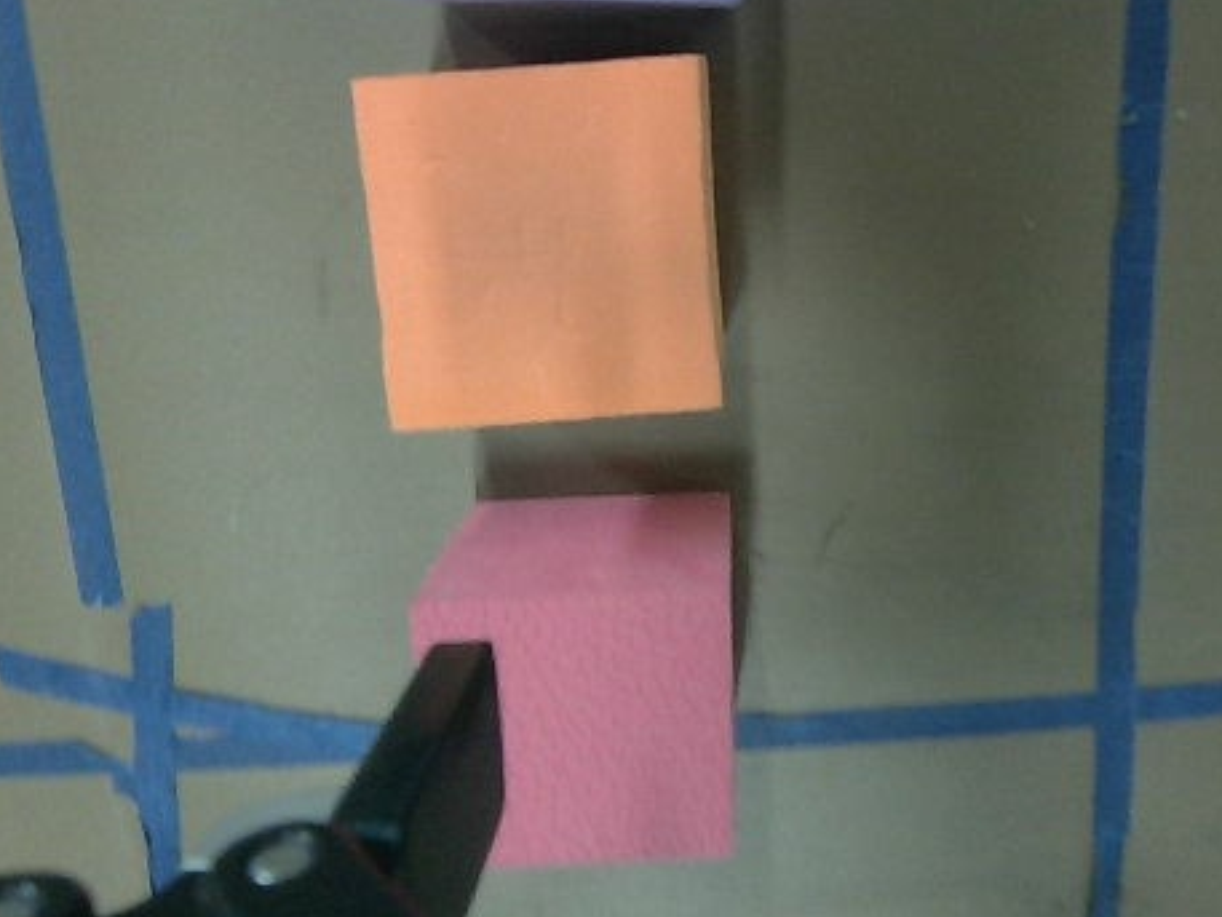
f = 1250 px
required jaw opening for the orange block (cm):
5.8
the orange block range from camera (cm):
21.3
